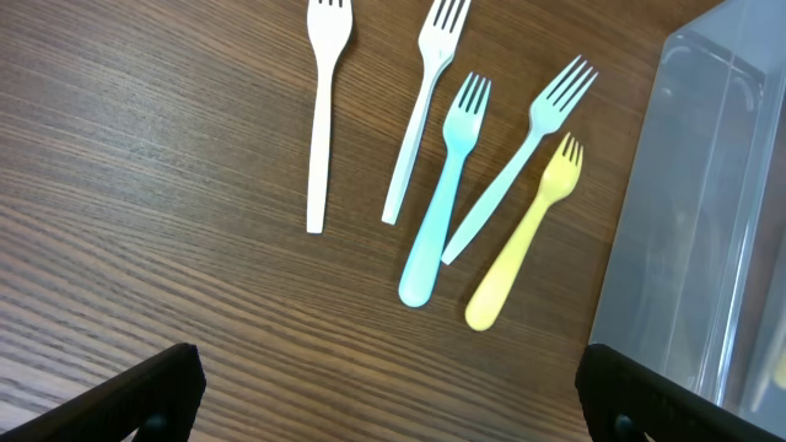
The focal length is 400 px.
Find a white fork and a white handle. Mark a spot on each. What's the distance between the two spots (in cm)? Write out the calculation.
White fork: pixel (332, 42), depth ≈ 24.7 cm
White handle: pixel (408, 154), depth ≈ 26.2 cm
Gap in the image plane ≈ 8.3 cm
Depth gap = 26.2 - 24.7 = 1.5 cm
Straight-line distance = sqrt(gap in the image plane^2 + depth gap^2) = sqrt(8.3^2 + 1.5^2) = 8.4 cm
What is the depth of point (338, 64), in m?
0.26
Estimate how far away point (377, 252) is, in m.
0.26
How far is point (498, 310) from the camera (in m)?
0.27
